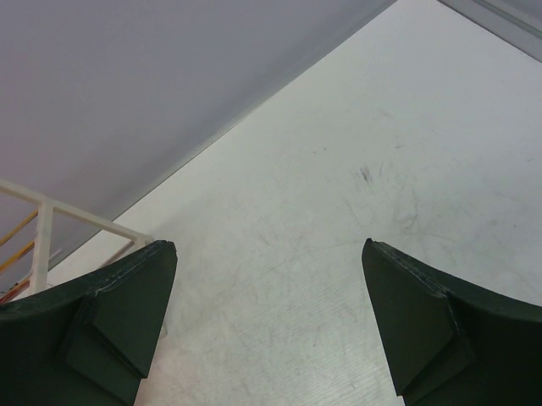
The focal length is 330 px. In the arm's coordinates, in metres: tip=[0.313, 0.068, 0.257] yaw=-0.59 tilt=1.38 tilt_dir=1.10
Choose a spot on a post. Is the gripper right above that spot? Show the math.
Post: pixel (40, 261)
Going straight down, the gripper lands at: (401, 316)
Error right in the image ≈ -0.366 m
Error up in the image ≈ 0.067 m
Image right, in the arm's axes = (cos(yaw), sin(yaw)) = (cos(-0.59), sin(-0.59)) = (0.831, -0.556)
Image up, in the arm's axes = (-sin(yaw), cos(yaw)) = (0.556, 0.831)
Move = error right · image right + error up · image up = -0.366 · (0.831, -0.556) + 0.067 · (0.556, 0.831) = (-0.267, 0.259) m
New position = tip + move = (0.313, 0.068) + (-0.267, 0.259) = (0.046, 0.327) m
Length of the move = √((-0.267)² + 0.259²) = 0.372 m
Lined up (within 0.02 m)? 0.372 ≥ 0.02, so no
